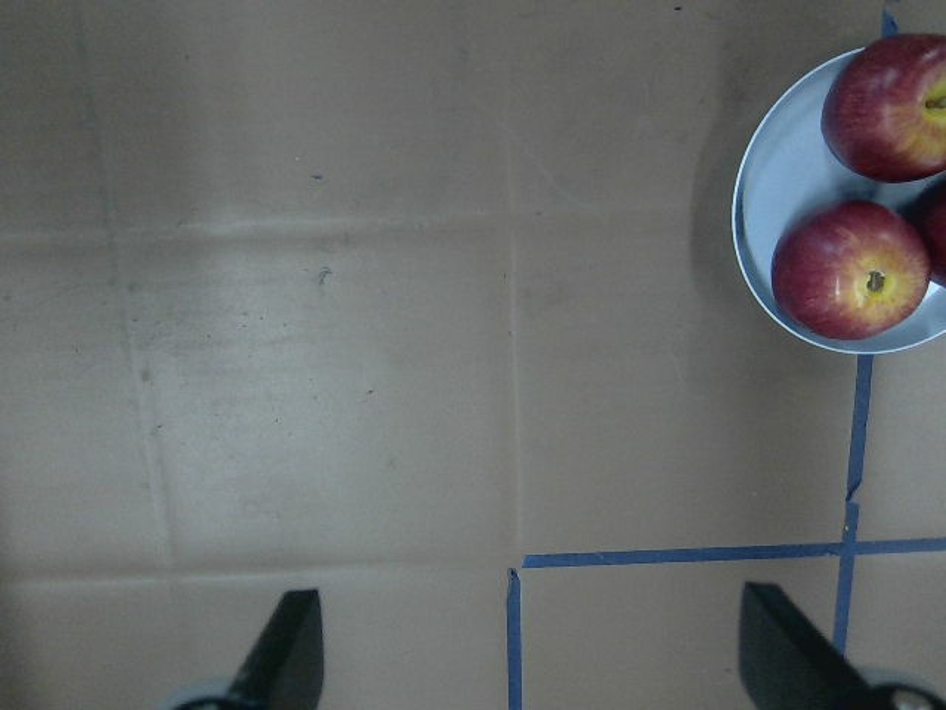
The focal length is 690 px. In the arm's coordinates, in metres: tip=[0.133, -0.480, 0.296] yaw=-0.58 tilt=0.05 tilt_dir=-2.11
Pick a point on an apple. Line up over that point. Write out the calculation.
Apple: at (852, 265)
Where the gripper would land: (496, 376)
Error right in the picture ≈ 0.191 m
Error up in the picture ≈ 0.069 m
Picture right, in the arm's axes = (cos(yaw), sin(yaw)) = (cos(-0.58), sin(-0.58)) = (0.836, -0.548)
Picture up, in the arm's axes = (-sin(yaw), cos(yaw)) = (0.548, 0.836)
Move = error right × picture right + error up × picture up = 0.191 × (0.836, -0.548) + 0.069 × (0.548, 0.836) = (0.197, -0.047) m
New position = tip + move = (0.133, -0.480) + (0.197, -0.047) = (0.330, -0.527) m
Length of the move = √(0.197² + (-0.047)²) = 0.203 m
Already lined up (within 0.02 m)? 0.203 ≥ 0.02, so no
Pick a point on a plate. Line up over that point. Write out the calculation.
Plate: at (790, 176)
Where the gripper would land: (496, 376)
Error right in the picture ≈ 0.182 m
Error up in the picture ≈ 0.122 m
Picture right, in the arm's axes = (cos(yaw), sin(yaw)) = (cos(-0.58), sin(-0.58)) = (0.836, -0.548)
Picture up, in the arm's axes = (-sin(yaw), cos(yaw)) = (0.548, 0.836)
Move = error right × picture right + error up × picture up = 0.182 × (0.836, -0.548) + 0.122 × (0.548, 0.836) = (0.219, 0.002) m
New position = tip + move = (0.133, -0.480) + (0.219, 0.002) = (0.352, -0.478) m
Length of the move = √(0.219² + 0.002²) = 0.219 m
Already lined up (within 0.02 m)? 0.219 ≥ 0.02, so no
